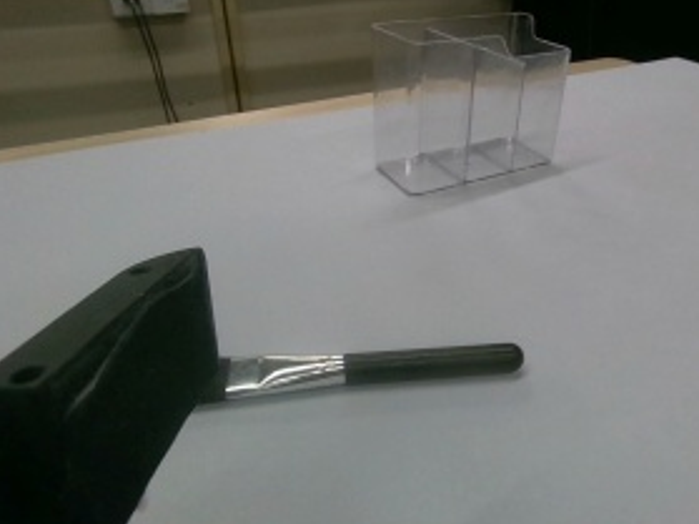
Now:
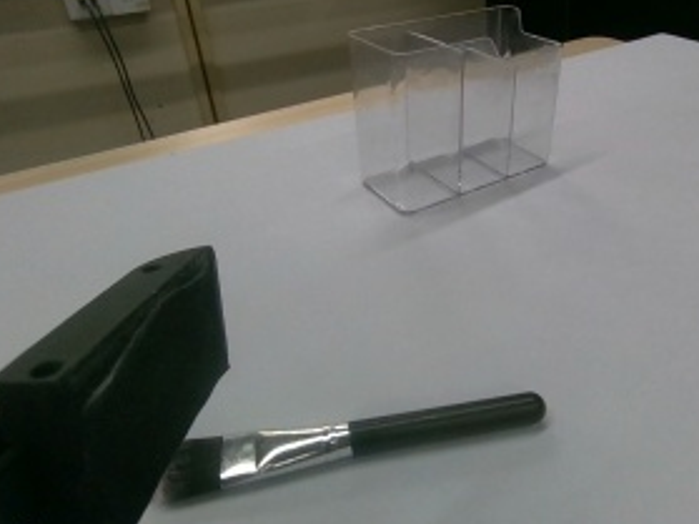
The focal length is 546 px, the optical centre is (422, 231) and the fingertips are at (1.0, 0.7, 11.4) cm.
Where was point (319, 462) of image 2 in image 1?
[315, 385]
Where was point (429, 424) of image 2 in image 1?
[416, 363]
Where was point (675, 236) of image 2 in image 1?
[667, 232]
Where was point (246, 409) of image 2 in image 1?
[251, 339]
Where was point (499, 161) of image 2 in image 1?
[505, 157]
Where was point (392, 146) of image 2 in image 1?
[404, 132]
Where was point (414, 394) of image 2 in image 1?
[406, 337]
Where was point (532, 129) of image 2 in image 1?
[538, 131]
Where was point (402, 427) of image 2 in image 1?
[391, 363]
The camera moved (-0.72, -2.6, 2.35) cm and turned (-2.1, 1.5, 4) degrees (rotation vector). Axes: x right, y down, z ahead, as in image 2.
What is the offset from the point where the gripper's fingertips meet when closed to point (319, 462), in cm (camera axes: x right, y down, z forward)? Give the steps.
Match in image 1: (315, 385)
Lens distortion: small
Without the rotation = (315, 385) rotated by (2.1, -1.5, -4) degrees = (312, 372)
Shift in y = 372 - 462 = -90 px
Pixels from centre = 372 - 231 = 141 px
Depth = (focal length · move down - pixels from centre · move ahead) / shift = (546 · (-2.6) - 141 · 2.35) / (-90) = (-1419.6 - 331.35) / (-90) = -1750.95 / (-90) = 19.5 cm
Right of the camera = (x - centre x) · depth / focal length = (319 - 422) · 19.5 / 546 = -3.7 cm
Down from the camera = (y - centre y) · depth / focal length = (462 - 231) · 19.5 / 546 = 8.2 cm
Offset = (right, down, depth) - fingertips = (-3.7, 8.2, 19.5) - (1.0, 0.7, 11.4) = (-4.7, 7.5, 8.1) cm
Between the fingers? no
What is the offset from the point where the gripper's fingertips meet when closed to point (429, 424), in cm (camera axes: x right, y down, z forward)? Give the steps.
Match in image 1: (416, 363)
Lens distortion: small
Without the rotation = (416, 363) rotated by (2.1, -1.5, -4) degrees = (410, 343)
Shift in y = 343 - 424 = -81 px
Pixels from centre = 343 - 231 = 112 px
Depth = (focal length · move down - pixels from centre · move ahead) / shift = (546 · (-2.6) - 112 · 2.35) / (-81) = (-1419.6 - 263.2) / (-81) = -1682.8 / (-81) = 20.8 cm
Right of the camera = (x - centre x) · depth / focal length = (429 - 422) · 20.8 / 546 = 0.3 cm
Down from the camera = (y - centre y) · depth / focal length = (424 - 231) · 20.8 / 546 = 7.4 cm
Offset = (right, down, depth) - fingertips = (0.3, 7.4, 20.8) - (1.0, 0.7, 11.4) = (-0.7, 6.7, 9.4) cm
Between the fingers? no
